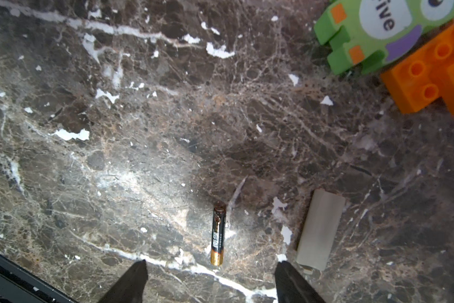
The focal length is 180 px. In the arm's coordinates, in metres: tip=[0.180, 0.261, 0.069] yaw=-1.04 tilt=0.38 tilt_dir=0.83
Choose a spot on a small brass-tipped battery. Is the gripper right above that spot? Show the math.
Small brass-tipped battery: at (220, 208)
Going straight down, the gripper lands at: (215, 225)
Offset right in the image: about 0.004 m
Offset up in the image: about 0.013 m
Image right, in the arm's axes = (cos(yaw), sin(yaw)) = (cos(-1.04), sin(-1.04)) = (0.506, -0.862)
Image up, in the arm's axes = (-sin(yaw), cos(yaw)) = (0.862, 0.506)
Move = offset right * image right + offset up * image up = 0.004 * (0.506, -0.862) + 0.013 * (0.862, 0.506) = (0.013, 0.003) m
Target = tip + move = (0.180, 0.261) + (0.013, 0.003) = (0.193, 0.264) m
Distance to move = sqrt(0.013^2 + 0.003^2) = 0.013 m
Lined up (within 0.02 m)? 0.013 < 0.02, so yes
